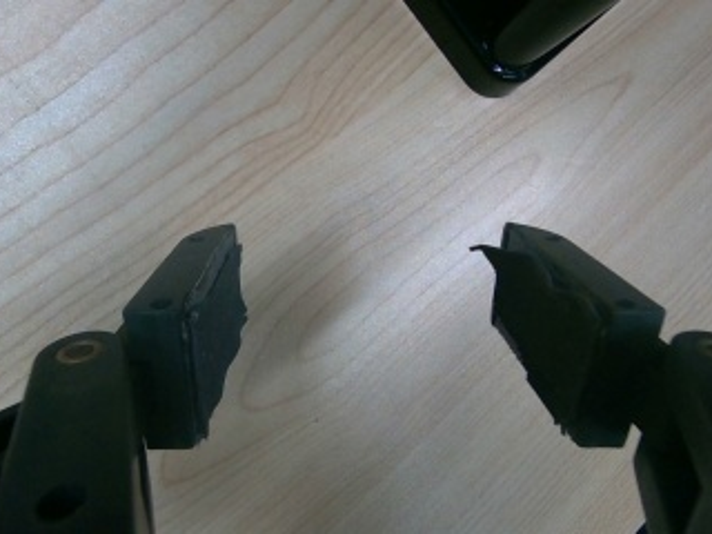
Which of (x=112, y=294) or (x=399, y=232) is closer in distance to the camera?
(x=112, y=294)

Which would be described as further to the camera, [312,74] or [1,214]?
[312,74]

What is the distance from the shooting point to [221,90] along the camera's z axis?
0.458ft

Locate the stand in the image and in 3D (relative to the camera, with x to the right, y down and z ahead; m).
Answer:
[506,38], at (0.044, -0.067, 0.143)

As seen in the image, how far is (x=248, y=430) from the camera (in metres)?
0.14

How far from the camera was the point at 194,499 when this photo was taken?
135mm

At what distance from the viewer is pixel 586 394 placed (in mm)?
77

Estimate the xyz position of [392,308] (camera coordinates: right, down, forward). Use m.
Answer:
(0.011, 0.013, 0.152)

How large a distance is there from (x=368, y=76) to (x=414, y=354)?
3.49 inches

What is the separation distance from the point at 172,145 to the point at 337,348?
0.08 metres

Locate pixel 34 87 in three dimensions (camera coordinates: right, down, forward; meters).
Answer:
(-0.088, -0.049, 0.127)

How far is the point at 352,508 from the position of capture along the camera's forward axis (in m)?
0.15

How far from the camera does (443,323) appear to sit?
156 mm

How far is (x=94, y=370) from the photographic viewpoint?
66mm

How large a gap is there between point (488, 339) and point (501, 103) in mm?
79

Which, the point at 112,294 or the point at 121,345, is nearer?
the point at 121,345

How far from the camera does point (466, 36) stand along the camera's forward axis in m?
0.15

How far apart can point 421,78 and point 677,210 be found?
0.354ft

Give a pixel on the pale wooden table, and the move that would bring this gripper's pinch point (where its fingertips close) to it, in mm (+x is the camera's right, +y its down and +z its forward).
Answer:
[83,134], offset (-80, -44, 16)
